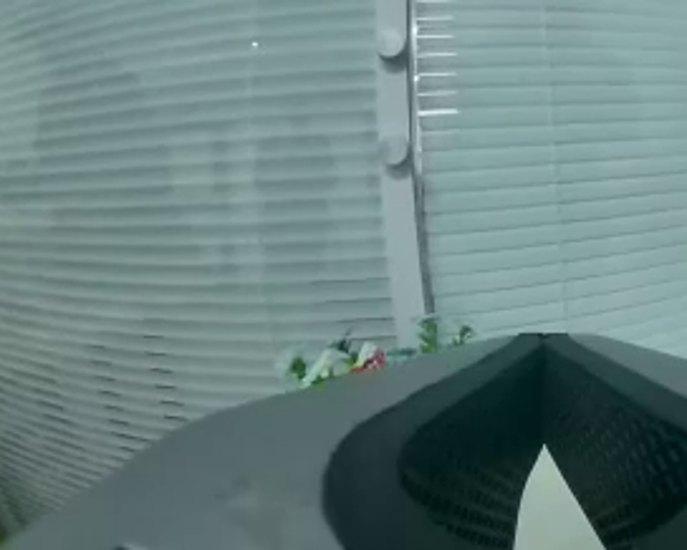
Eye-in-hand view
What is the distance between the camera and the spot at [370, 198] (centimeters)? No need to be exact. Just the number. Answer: 39
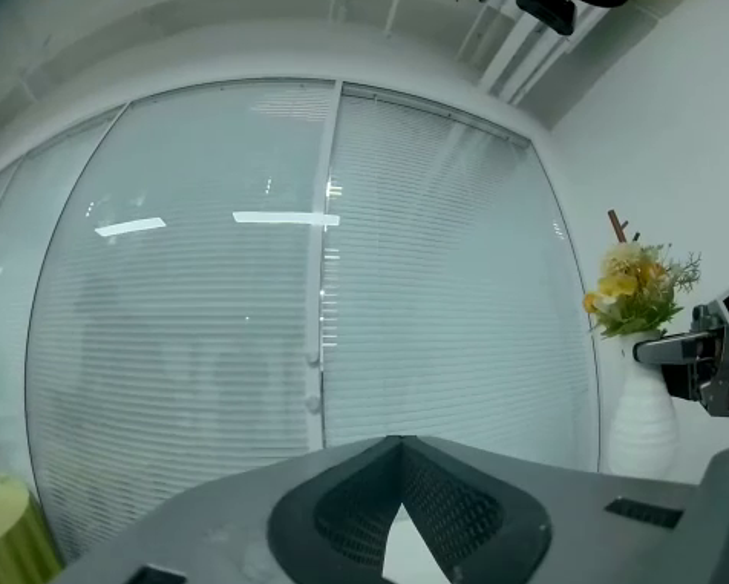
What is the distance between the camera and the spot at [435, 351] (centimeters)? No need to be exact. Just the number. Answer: 56
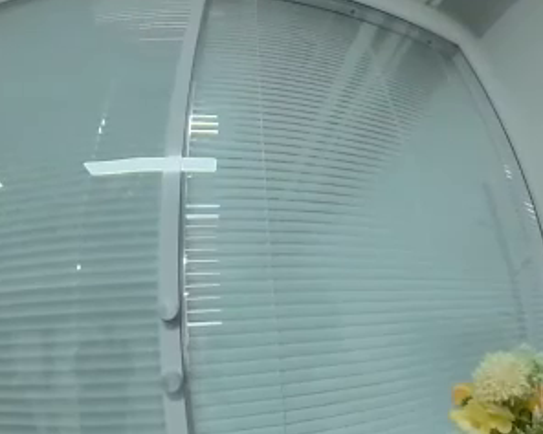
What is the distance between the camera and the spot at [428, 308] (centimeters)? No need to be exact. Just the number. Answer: 48
